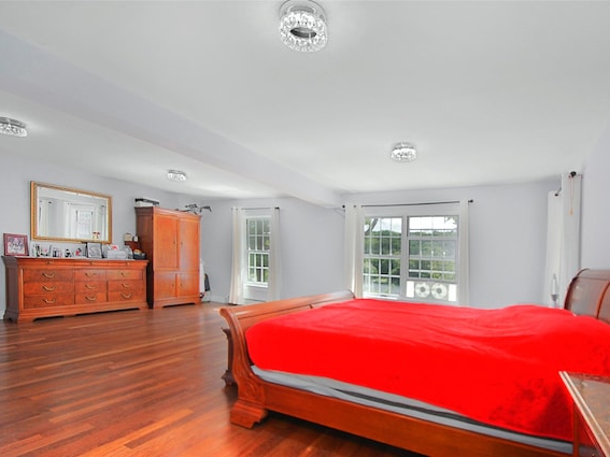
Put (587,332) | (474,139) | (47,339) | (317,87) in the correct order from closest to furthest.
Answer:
(587,332), (317,87), (474,139), (47,339)

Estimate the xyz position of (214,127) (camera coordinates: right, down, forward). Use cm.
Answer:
(-84, -95, 329)

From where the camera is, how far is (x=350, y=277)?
6.36 metres

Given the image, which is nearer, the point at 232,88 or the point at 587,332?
the point at 587,332

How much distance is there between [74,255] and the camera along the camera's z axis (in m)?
5.86

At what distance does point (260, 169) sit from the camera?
416cm

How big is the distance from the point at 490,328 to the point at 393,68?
1.79 metres

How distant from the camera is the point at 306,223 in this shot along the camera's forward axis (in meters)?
7.10

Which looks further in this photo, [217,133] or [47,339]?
[47,339]

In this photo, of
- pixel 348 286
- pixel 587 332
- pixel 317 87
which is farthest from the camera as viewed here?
pixel 348 286

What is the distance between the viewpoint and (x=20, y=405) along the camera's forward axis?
2381 millimetres

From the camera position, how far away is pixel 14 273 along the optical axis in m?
4.94

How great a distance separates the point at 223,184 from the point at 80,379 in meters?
3.92

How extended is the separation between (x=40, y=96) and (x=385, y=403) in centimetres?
281

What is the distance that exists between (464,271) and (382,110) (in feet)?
12.1

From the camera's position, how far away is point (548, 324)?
1.92 metres

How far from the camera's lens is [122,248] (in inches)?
257

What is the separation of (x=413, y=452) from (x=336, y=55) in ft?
7.41

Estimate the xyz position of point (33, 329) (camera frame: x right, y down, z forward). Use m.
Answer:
(-3.51, 1.31, 4.56)

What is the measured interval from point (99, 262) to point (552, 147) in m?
6.57

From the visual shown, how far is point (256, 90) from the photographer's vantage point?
8.30ft

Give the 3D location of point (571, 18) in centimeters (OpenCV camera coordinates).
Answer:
(127, -100, 167)

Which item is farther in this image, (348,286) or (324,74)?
(348,286)
